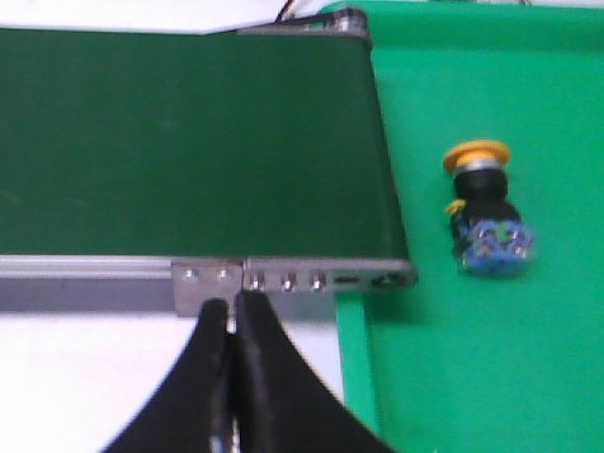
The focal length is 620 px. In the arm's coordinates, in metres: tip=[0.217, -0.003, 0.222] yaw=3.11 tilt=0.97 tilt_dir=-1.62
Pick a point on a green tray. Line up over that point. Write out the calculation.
Green tray: at (538, 392)
Going straight down, the gripper lands: below the picture
Gap right in the picture ≈ 0.152 m
Gap up in the picture ≈ 0.052 m
Picture right, in the arm's axes = (cos(yaw), sin(yaw)) = (cos(3.11), sin(3.11)) = (-1.000, 0.032)
Picture up, in the arm's axes = (-sin(yaw), cos(yaw)) = (-0.032, -1.000)
Move = gap right × picture right + gap up × picture up = 0.152 × (-1.000, 0.032) + 0.052 × (-0.032, -1.000) = (-0.154, -0.047) m
Target = tip + move = (0.217, -0.003) + (-0.154, -0.047) = (0.063, -0.050) m
Length of the move = √((-0.154)² + (-0.047)²) = 0.161 m
Lined up to begin with (within 0.02 m)? 0.161 ≥ 0.02, so no
